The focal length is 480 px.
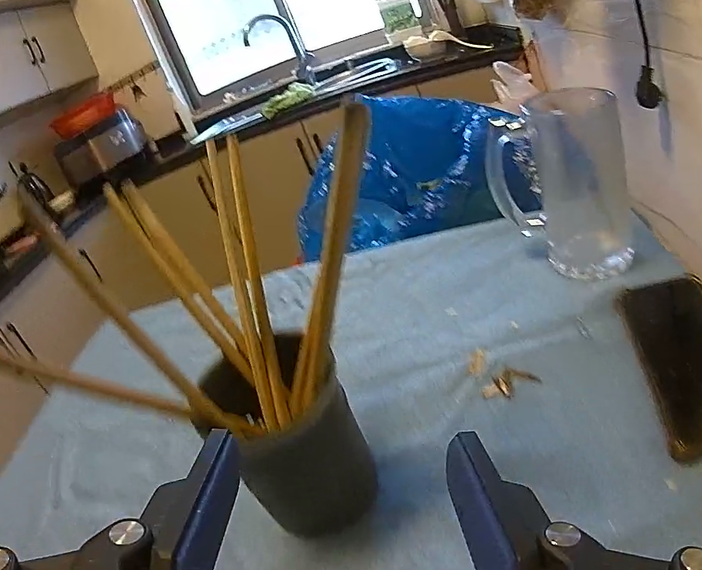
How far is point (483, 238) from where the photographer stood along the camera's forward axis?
484mm

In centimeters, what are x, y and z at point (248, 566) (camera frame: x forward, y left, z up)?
(24.7, 6.2, -16.9)

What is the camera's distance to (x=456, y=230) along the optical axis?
0.517m

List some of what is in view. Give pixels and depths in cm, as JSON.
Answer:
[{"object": "bright blue bag", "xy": [413, 169], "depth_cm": 76.8}, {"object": "dark grey cup", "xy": [312, 471], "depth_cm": 22.7}]

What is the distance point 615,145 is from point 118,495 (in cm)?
48.7

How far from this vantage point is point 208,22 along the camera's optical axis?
1838mm

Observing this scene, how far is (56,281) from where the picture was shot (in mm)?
1203

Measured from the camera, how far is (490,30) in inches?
55.50

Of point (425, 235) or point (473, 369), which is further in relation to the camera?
point (425, 235)

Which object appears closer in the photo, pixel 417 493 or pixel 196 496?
pixel 196 496

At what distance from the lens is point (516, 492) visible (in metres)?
0.086

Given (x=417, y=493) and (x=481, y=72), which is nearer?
(x=417, y=493)

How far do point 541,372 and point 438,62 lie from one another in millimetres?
1194

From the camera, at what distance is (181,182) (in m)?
1.527

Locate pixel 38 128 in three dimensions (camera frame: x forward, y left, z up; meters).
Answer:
(1.712, 1.386, 0.728)

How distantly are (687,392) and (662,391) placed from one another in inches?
0.68

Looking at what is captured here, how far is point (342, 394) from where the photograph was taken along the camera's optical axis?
0.792ft

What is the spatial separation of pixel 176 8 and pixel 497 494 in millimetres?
2315
